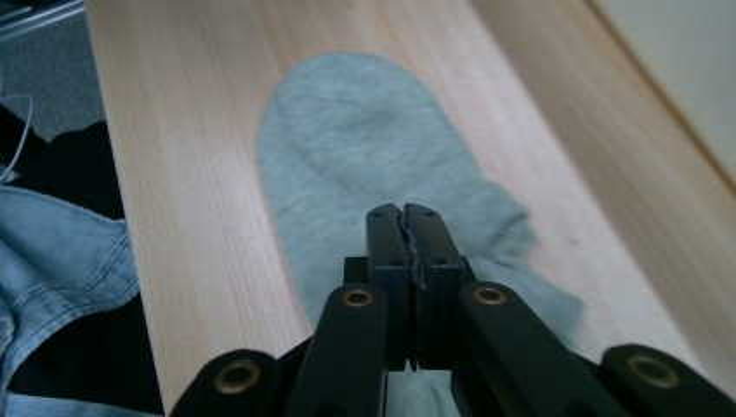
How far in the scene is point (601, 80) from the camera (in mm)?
151

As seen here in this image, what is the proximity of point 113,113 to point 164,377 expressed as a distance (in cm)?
11.7

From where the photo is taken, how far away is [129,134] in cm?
16.6

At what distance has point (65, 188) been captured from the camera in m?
0.265

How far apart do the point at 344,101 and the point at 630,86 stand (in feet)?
0.377

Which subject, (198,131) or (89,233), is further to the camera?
(89,233)

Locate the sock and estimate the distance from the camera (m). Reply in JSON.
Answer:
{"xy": [365, 146], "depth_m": 0.153}

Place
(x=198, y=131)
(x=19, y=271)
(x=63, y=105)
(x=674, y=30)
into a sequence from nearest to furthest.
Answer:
(x=674, y=30), (x=198, y=131), (x=19, y=271), (x=63, y=105)

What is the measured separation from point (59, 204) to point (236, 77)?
18.1 centimetres

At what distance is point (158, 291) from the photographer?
0.476 ft

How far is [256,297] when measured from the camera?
0.140 metres

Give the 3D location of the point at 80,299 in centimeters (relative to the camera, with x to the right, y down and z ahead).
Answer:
(-18.0, 5.7, 23.4)

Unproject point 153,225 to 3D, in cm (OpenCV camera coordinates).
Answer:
(-8.7, 0.7, 15.3)

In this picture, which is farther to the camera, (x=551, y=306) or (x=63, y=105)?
(x=63, y=105)

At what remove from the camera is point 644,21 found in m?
0.136

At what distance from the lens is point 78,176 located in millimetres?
268

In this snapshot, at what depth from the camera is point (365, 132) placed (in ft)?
0.508

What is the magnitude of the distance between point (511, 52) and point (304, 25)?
93mm
